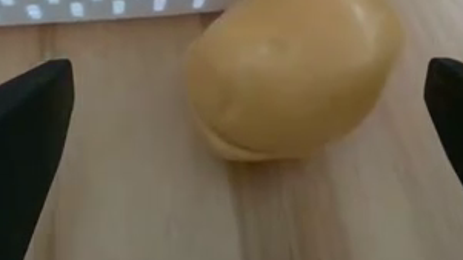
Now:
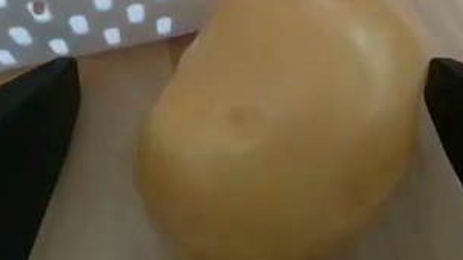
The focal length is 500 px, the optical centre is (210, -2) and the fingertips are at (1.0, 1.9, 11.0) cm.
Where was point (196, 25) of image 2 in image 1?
[221, 5]
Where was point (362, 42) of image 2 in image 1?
[360, 16]
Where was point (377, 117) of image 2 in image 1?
[366, 65]
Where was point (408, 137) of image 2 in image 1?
[379, 85]
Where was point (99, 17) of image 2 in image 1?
out of view
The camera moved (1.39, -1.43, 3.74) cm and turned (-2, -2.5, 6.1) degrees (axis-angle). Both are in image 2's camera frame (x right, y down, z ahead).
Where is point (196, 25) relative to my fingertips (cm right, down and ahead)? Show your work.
Match in image 1: (221, 5)
Lens distortion: small
Without the rotation = (221, 5) rotated by (2, 2.5, -6.1) degrees = (243, -15)
Disparity in x = 243 - 196 = 47 px
Pixels from centre = 243 - 210 = 33 px
Depth = (focal length × move right - pixels from centre × move ahead) / disparity = (500 × 1.39 - 33 × 3.74) / 47 = (695 - 123.42) / 47 = 571.58 / 47 = 12.2 cm
Right of the camera = (x - centre x) × depth / focal length = (196 - 210) × 12.2 / 500 = -0.3 cm
Down from the camera = (y - centre y) × depth / focal length = (25 - (-2)) × 12.2 / 500 = 0.7 cm
From the fingertips = (right, down, depth) - fingertips = (-0.3, 0.7, 12.2) - (1.0, 1.9, 11.0) = (-1.3, -1.2, 1.2) cm
Between the fingers? no
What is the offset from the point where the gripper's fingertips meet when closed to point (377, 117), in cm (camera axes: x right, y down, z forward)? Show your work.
Match in image 1: (366, 65)
Lens distortion: small
Without the rotation = (366, 65) rotated by (2, 2.5, -6.1) degrees = (395, 30)
Disparity in y = 30 - 117 = -87 px
Pixels from centre = 30 - (-2) = 32 px
Depth = (focal length × move down - pixels from centre × move ahead) / disparity = (500 × (-1.43) - 32 × 3.74) / (-87) = (-715 - 119.68) / (-87) = -834.68 / (-87) = 9.6 cm
Right of the camera = (x - centre x) × depth / focal length = (377 - 210) × 9.6 / 500 = 3.2 cm
Down from the camera = (y - centre y) × depth / focal length = (117 - (-2)) × 9.6 / 500 = 2.3 cm
From the fingertips = (right, down, depth) - fingertips = (3.2, 2.3, 9.6) - (1.0, 1.9, 11.0) = (2.2, 0.4, -1.4) cm
Between the fingers? maybe
